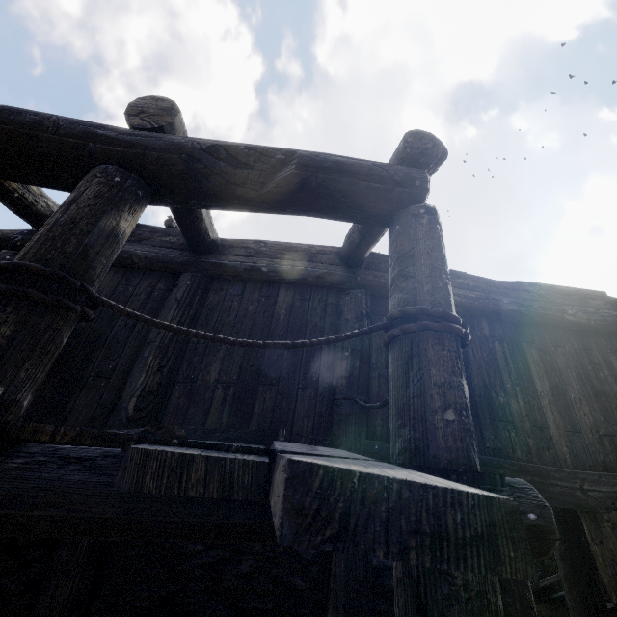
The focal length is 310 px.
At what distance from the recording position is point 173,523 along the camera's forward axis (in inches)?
47.1

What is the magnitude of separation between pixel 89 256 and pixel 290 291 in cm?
282

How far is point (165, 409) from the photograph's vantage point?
3.47m

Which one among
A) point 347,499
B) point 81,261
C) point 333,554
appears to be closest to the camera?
point 347,499

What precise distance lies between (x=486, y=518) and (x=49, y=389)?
4.30 m

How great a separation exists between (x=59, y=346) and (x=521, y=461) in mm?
4716

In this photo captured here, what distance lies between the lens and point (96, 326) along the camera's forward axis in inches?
151

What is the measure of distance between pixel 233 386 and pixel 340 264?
238 centimetres

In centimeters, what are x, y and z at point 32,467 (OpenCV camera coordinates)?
(-110, 63, 123)

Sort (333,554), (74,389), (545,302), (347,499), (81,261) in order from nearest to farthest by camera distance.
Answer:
(347,499) → (81,261) → (333,554) → (74,389) → (545,302)

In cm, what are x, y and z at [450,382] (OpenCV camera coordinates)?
(76, 39, 164)

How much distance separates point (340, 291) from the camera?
179 inches

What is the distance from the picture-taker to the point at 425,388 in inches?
64.6

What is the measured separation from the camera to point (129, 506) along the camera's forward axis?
1.19m

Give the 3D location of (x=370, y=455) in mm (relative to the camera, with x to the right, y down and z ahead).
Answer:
(703, 1661, 3486)

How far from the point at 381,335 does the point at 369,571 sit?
2564 mm

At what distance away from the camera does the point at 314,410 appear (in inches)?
144

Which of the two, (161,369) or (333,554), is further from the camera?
(161,369)

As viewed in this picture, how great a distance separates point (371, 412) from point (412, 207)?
2492mm

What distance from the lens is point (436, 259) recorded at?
205 cm

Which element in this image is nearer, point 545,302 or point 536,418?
point 536,418

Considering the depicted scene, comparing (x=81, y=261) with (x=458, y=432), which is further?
(x=81, y=261)

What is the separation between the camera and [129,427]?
3217mm
